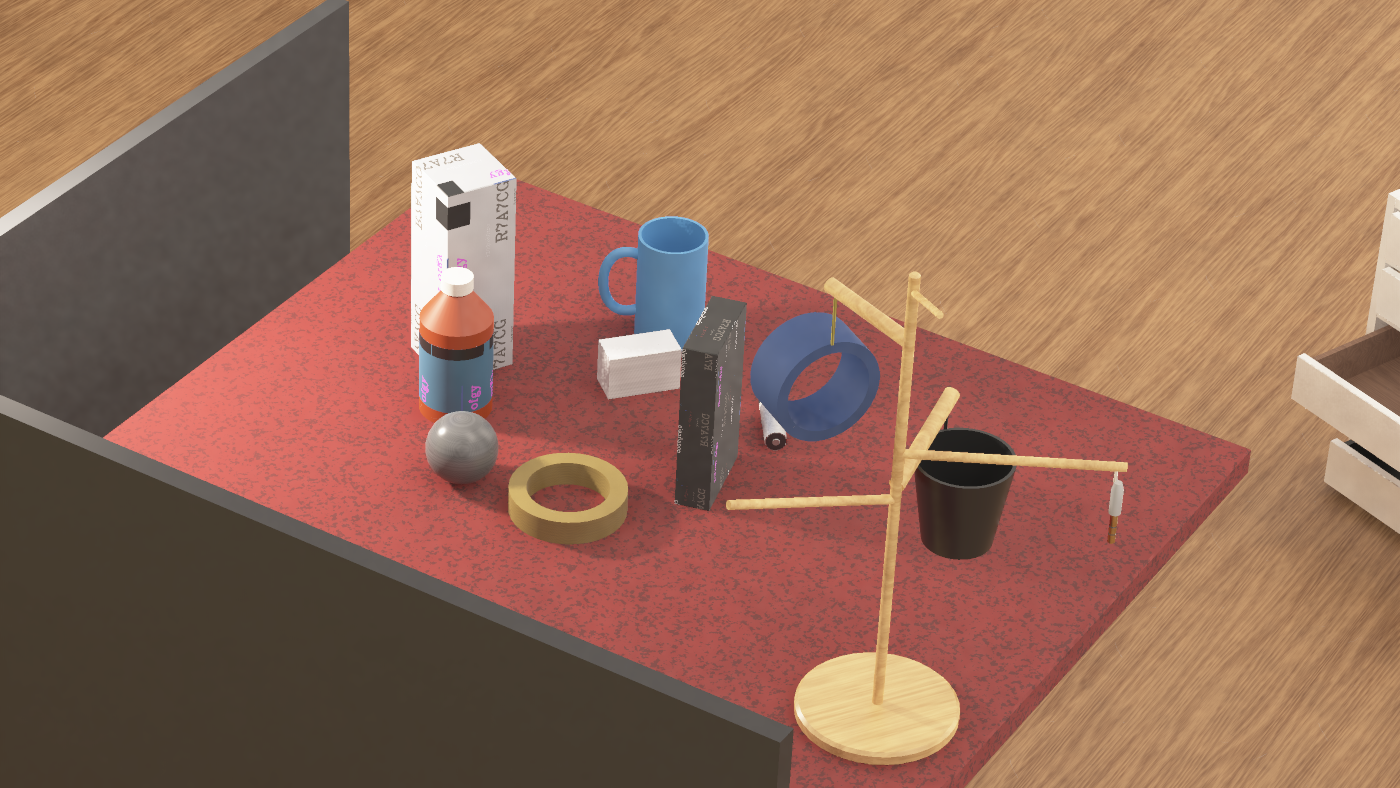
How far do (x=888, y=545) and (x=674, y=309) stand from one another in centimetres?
58.7

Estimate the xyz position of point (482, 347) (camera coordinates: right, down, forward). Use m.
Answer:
(-0.200, -0.043, 3.775)

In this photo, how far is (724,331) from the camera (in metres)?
3.654

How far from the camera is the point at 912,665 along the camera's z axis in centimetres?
352.4

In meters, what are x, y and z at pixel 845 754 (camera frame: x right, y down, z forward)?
(0.122, 0.302, 3.431)

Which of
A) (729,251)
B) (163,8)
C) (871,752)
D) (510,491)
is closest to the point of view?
(871,752)

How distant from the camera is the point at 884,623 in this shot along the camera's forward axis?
3428 millimetres

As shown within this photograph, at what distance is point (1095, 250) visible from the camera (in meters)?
5.824

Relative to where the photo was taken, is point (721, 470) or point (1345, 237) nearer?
point (721, 470)

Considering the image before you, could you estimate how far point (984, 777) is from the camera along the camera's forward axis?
4.849 m

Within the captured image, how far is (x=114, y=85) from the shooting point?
239.44 inches

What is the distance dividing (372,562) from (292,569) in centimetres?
7.9

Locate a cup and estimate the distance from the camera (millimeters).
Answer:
(962, 494), 3357 millimeters

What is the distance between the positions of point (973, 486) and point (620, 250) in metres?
0.656

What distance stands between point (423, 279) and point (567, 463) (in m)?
0.250

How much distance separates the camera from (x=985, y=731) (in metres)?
3.477

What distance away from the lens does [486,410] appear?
12.541 ft

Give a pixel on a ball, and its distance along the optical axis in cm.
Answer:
(462,447), 369.4 cm
